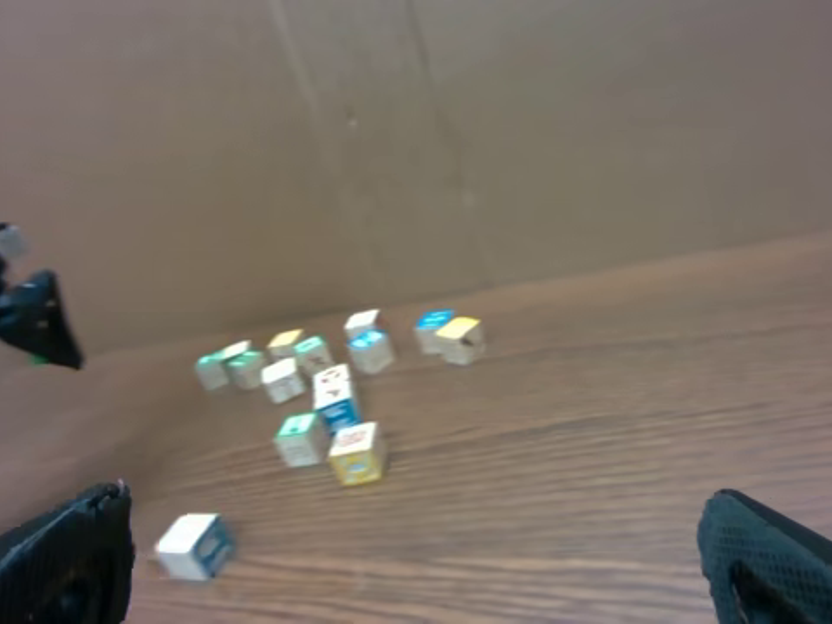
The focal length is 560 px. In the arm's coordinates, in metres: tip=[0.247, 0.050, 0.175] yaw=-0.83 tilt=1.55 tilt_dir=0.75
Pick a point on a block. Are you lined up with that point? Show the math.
Block: pixel (196, 543)
Spot straight below the gripper: below the picture
Error right in the picture ≈ -0.212 m
Error up in the picture ≈ 0.187 m
Picture right, in the arm's axes = (cos(yaw), sin(yaw)) = (cos(-0.83), sin(-0.83)) = (0.675, -0.738)
Picture up, in the arm's axes = (-sin(yaw), cos(yaw)) = (0.738, 0.675)
Move = error right * picture right + error up * picture up = -0.212 * (0.675, -0.738) + 0.187 * (0.738, 0.675) = (-0.005, 0.283) m
Goal = tip + move = (0.247, 0.050) + (-0.005, 0.283) = (0.242, 0.333) m
Length of the move = sqrt((-0.005)^2 + 0.283^2) = 0.283 m
Lined up (within 0.02 m)? 0.283 >= 0.02, so no
